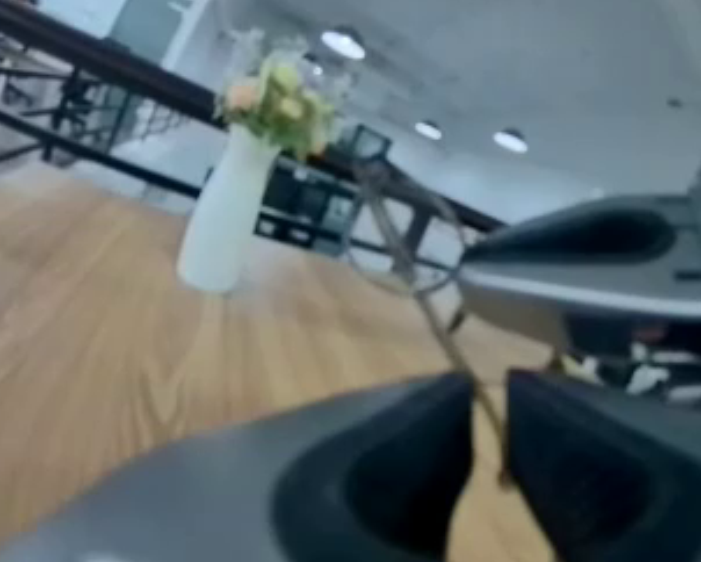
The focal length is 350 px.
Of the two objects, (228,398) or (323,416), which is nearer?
(323,416)

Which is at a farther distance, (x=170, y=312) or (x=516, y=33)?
(x=516, y=33)

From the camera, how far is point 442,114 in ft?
19.374

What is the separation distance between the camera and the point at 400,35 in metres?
4.282

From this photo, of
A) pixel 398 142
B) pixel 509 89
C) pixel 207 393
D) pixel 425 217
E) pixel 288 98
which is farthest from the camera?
pixel 398 142

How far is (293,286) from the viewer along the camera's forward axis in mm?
680

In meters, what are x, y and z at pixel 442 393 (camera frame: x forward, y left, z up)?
(0.096, -0.024, -0.032)

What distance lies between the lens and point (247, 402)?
376 mm

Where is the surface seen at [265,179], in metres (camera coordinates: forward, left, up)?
(0.533, 0.131, 0.145)

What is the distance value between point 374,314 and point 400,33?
5.018 meters

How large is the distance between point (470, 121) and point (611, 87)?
113.40 inches

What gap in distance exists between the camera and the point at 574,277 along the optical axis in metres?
0.106

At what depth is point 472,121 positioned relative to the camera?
5603 mm

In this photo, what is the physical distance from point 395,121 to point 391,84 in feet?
3.402

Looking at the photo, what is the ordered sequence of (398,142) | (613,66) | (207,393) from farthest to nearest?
1. (398,142)
2. (613,66)
3. (207,393)

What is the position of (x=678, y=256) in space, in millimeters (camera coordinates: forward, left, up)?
(85, -109, 2)

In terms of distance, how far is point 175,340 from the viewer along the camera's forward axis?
1.377 ft

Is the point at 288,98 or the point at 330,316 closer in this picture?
the point at 288,98

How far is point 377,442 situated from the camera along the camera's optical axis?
0.074 meters

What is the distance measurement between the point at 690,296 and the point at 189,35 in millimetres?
5287

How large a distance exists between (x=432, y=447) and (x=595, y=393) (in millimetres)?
44

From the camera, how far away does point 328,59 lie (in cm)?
572.2

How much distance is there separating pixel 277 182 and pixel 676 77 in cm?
676.2
